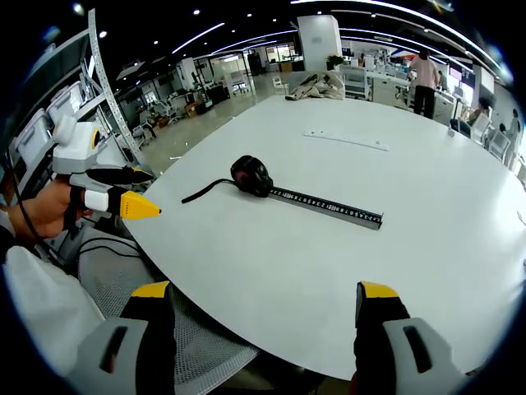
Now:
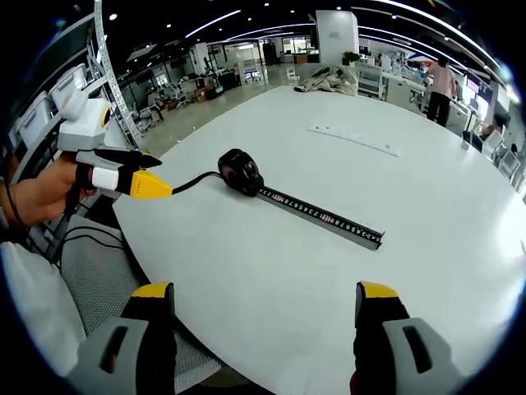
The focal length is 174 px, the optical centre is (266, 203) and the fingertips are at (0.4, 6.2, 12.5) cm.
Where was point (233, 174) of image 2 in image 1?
[246, 178]
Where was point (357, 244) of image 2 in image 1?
[359, 226]
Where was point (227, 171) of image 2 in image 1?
[240, 176]
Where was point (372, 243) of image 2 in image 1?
[374, 223]
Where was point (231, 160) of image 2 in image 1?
[243, 166]
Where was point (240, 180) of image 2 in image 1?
[253, 183]
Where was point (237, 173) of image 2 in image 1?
[250, 176]
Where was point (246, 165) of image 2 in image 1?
[258, 169]
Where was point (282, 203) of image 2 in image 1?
[292, 200]
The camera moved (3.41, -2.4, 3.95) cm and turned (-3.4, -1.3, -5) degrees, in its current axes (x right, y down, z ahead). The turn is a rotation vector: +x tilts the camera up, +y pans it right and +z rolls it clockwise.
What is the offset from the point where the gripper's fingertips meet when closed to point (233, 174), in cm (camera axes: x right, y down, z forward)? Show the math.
Match in image 1: (246, 178)
Lens distortion: small
With the camera's turn undone = (246, 178) rotated by (3.4, 1.3, 5) degrees = (253, 166)
Shift in x = 253 - 233 = 20 px
Pixels from centre = 253 - 266 = -13 px
Depth = (focal length * move right - pixels from centre * move ahead) / shift = (174 * 3.41 - (-13) * 3.95) / 20 = (593.34 - (-51.35)) / 20 = 644.69 / 20 = 32.2 cm
Right of the camera: about -6.3 cm
Down from the camera: about -5.4 cm
Offset = (right, down, depth) - fingertips = (-6.3, -5.4, 32.2) - (0.4, 6.2, 12.5) = (-6.7, -11.6, 19.7) cm
Between the fingers? no
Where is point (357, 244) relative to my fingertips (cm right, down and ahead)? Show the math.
Match in image 1: (359, 226)
Lens distortion: large, but it mostly cancels out here
With the camera's turn undone = (359, 226) rotated by (3.4, 1.3, 5) degrees = (361, 224)
Shift in y = 224 - 244 = -20 px
Pixels from centre = 224 - 203 = 21 px
Depth = (focal length * move down - pixels from centre * move ahead) / shift = (174 * (-2.4) - 21 * 3.95) / (-20) = (-417.6 - 82.95) / (-20) = -500.55 / (-20) = 25.0 cm
Right of the camera: about 14.7 cm
Down from the camera: about 6.7 cm
Offset = (right, down, depth) - fingertips = (14.7, 6.7, 25.0) - (0.4, 6.2, 12.5) = (14.3, 0.5, 12.5) cm
Between the fingers? no
